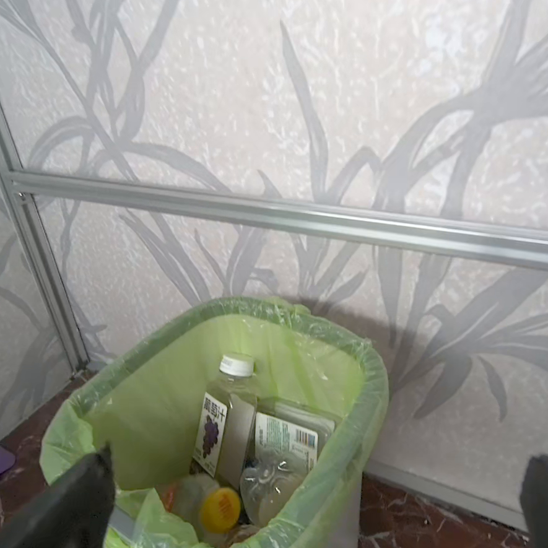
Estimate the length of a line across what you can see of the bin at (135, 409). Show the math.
Actual span ~ 26.8 cm
Edge pixels: (42, 449), (371, 449)
Span in the image = 371 - 42 = 329 px
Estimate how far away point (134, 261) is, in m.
0.744
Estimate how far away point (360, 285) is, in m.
0.564
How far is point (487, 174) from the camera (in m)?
0.441
